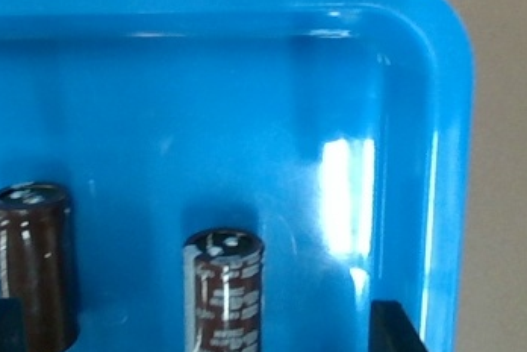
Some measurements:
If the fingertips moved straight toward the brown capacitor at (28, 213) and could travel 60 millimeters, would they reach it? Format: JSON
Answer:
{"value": false}
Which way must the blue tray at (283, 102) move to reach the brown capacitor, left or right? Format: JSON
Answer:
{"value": "left"}
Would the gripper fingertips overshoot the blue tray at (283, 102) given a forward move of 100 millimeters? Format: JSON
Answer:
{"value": true}
